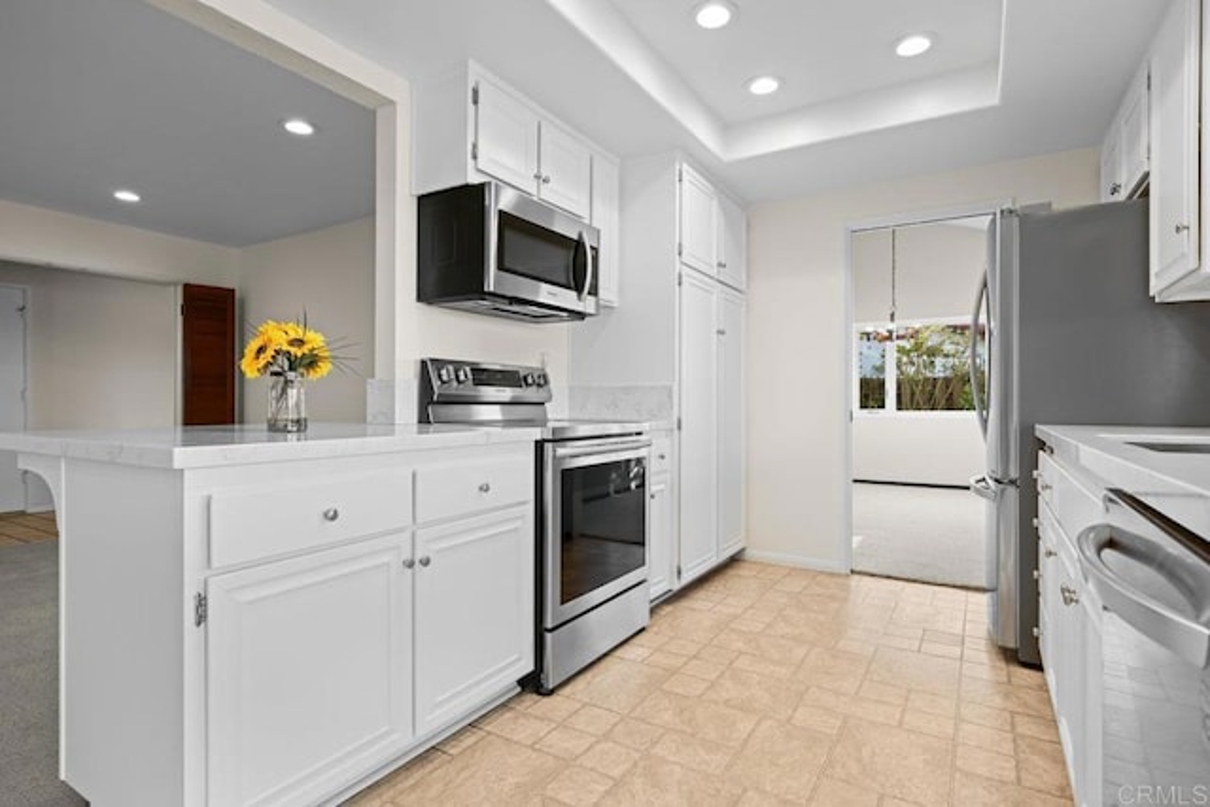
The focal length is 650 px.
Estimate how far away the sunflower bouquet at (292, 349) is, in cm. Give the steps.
Edges: (240, 358), (334, 358)
Real size: about 27.8 cm
Size in the image = 334 - 240 = 94 px
Depth = focal length * real size / size in the image = 650 * 27.8 / 94 = 192.2 cm
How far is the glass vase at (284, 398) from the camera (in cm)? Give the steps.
Edges: (286, 370), (286, 433)
Real size: about 18.7 cm
Size in the image = 433 - 370 = 63 px
Depth = focal length * real size / size in the image = 650 * 18.7 / 63 = 192.9 cm
